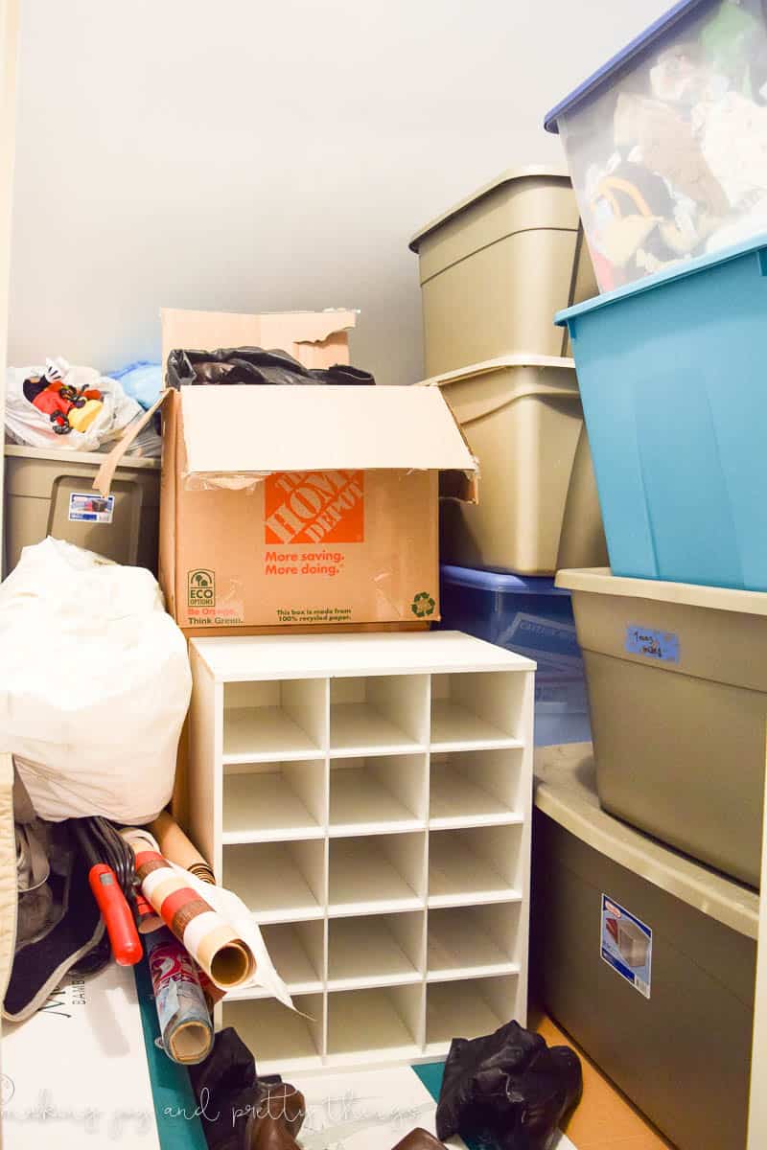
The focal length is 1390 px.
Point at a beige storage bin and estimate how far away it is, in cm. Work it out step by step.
Position in the image: (519, 466)
Edge pixels: (514, 356), (525, 574)
Apparent span = √((525 - 514)² + (574 - 356)²) = 218 px
True span ≈ 44.2 cm
Distance from the camera = focal length × true span / apparent span = 1390 × 44.2 / 218 = 281.8 cm
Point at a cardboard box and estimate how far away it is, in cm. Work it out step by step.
Position in the image: (300, 487)
Edge pixels: (162, 314), (417, 621)
Apparent span = √((417 - 162)² + (621 - 314)²) = 399 px
True span ≈ 80.2 cm
Distance from the camera = focal length × true span / apparent span = 1390 × 80.2 / 399 = 279.4 cm
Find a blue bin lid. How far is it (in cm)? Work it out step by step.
Position in the image: (500, 581)
Edge pixels: (440, 573), (569, 592)
Apparent span = √((569 - 440)² + (592 - 573)²) = 130 px
True span ≈ 26.6 cm
Distance from the camera = focal length × true span / apparent span = 1390 × 26.6 / 130 = 284.4 cm
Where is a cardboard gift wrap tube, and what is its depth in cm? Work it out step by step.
Position in the image: (194, 921)
Edge pixels: (132, 844), (244, 982)
Apparent span = √((244 - 132)² + (982 - 844)²) = 178 px
True span ≈ 28.4 cm
Distance from the camera = focal length × true span / apparent span = 1390 × 28.4 / 178 = 221.8 cm
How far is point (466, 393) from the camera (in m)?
2.97
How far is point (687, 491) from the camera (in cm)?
224.9
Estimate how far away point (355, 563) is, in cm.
283.7
